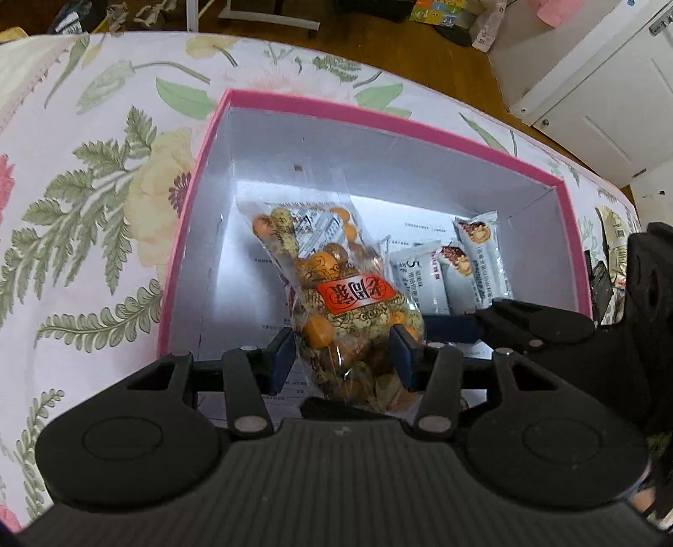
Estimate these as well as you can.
1. Quick sanity check: the pink-rimmed box at (x=198, y=177) more than 0.08 meters out from the camera?
Yes
2. Quick sanity check: the point at (x=521, y=46) more than 1.9 meters out from the camera?
No
3. Quick sanity check: the point at (x=564, y=290) more than 0.51 meters out from the camera?
No
4. Quick sanity check: the point at (x=589, y=277) more than 0.8 meters out from the camera?
No
5. Quick sanity check: the flower-patterned bed at (x=93, y=177) more than 0.5 meters out from the camera?
No
6. Quick sanity check: the point at (x=534, y=414) more than 0.03 meters out from the camera?
Yes
